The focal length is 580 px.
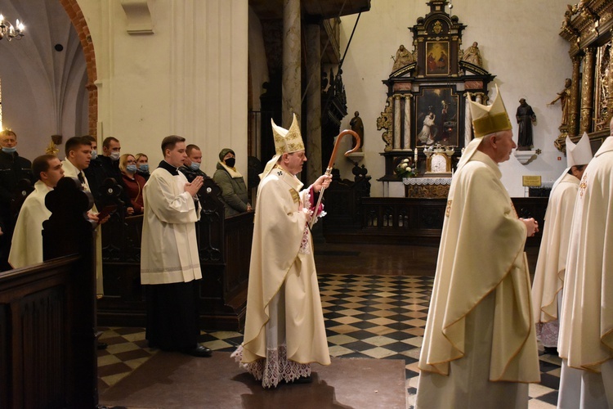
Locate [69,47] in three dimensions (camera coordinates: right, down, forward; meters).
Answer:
(-6.06, -4.03, 14.98)

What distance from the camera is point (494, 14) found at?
58.7ft

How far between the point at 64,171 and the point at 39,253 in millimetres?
786

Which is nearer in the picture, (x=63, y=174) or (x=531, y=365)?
(x=531, y=365)

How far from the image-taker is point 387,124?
60.1 feet

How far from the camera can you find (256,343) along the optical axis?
388 cm

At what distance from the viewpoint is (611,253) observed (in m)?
3.04

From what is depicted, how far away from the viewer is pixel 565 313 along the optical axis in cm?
332

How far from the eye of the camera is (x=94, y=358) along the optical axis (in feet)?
10.4

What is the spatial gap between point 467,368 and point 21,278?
2155 millimetres

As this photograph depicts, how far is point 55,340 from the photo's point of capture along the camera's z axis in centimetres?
300

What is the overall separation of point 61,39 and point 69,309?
44.7ft

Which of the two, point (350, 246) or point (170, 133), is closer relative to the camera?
point (170, 133)

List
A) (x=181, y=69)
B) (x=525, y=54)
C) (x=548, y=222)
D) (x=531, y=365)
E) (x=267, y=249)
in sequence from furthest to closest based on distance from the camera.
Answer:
(x=525, y=54) → (x=181, y=69) → (x=548, y=222) → (x=267, y=249) → (x=531, y=365)

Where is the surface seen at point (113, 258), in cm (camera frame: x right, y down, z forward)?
(-191, 53, 578)

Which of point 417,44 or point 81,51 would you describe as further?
point 417,44

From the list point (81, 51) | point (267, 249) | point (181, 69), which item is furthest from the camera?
point (81, 51)

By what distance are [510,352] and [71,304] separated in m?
2.26

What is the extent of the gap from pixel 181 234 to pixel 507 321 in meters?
2.66

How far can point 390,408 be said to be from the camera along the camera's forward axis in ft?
11.9

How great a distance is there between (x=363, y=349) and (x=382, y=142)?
46.4 feet

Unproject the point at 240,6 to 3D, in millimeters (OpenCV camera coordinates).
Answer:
(-821, -2472, 7297)

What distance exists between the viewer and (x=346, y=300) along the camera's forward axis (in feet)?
22.6
